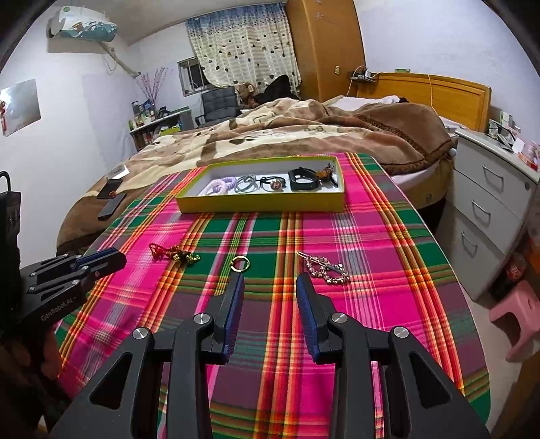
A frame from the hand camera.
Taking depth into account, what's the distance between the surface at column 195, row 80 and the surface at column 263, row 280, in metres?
A straight line from the surface at column 195, row 80 to the surface at column 263, row 280 would be 2.95 metres long.

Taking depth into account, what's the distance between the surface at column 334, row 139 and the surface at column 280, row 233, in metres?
A straight line from the surface at column 334, row 139 to the surface at column 280, row 233 would be 0.66 metres long.

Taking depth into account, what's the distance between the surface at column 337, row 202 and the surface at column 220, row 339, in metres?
A straight line from the surface at column 337, row 202 to the surface at column 220, row 339 would be 0.25 metres long.

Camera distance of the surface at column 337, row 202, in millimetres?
The z-distance from the camera to the surface at column 337, row 202 is 280 millimetres.

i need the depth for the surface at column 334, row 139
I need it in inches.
The surface at column 334, row 139 is at a depth of 30 inches.

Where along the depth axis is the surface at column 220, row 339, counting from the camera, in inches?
The depth of the surface at column 220, row 339 is 3 inches.

